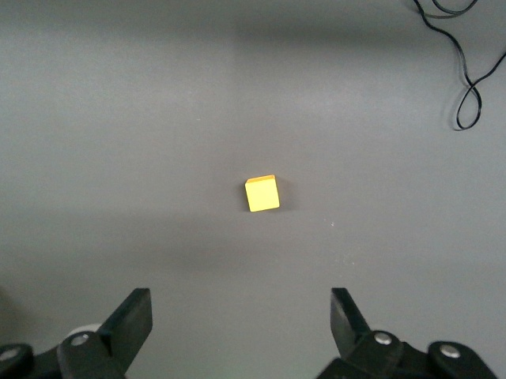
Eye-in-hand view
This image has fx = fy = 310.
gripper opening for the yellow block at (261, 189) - 5 centimeters
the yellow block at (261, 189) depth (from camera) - 51 centimeters
